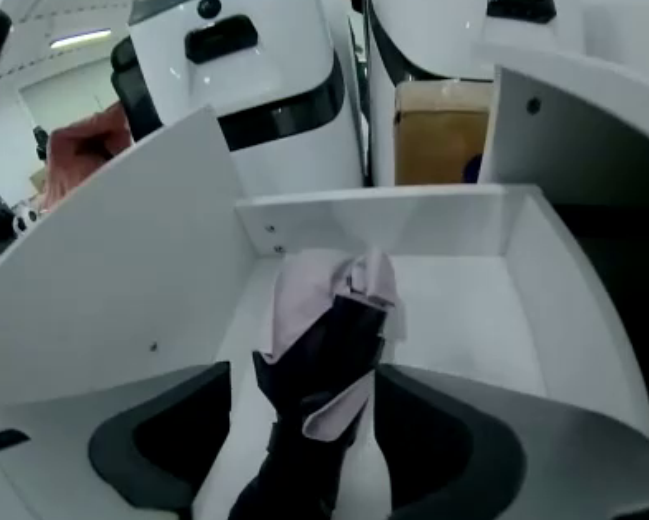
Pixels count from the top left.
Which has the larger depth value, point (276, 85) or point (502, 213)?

Point (276, 85).

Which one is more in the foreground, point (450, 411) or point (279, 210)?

Point (450, 411).

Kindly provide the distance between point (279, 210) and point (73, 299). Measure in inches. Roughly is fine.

7 in.

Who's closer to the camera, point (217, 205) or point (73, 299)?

Point (73, 299).

